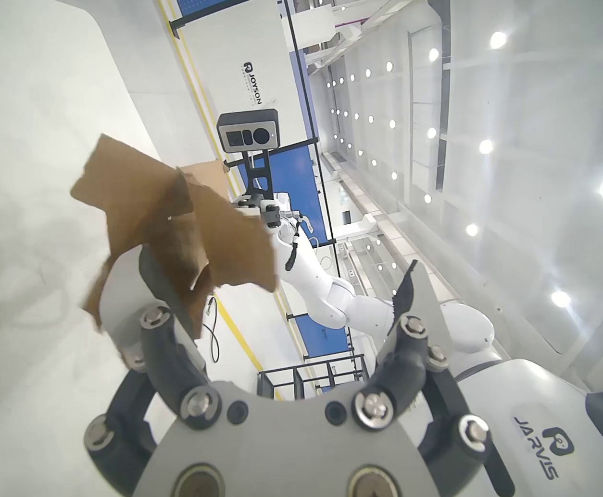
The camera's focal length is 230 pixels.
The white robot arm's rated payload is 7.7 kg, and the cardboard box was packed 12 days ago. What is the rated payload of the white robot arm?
7.7 kg
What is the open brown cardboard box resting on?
A white table
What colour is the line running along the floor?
Yellow
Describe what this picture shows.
A gripper with two fingers reaches toward an open cardboard box on a white surface, with a white robot arm, blue and white panels and rows of ceiling lights in the background.
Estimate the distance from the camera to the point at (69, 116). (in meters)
0.27 meters
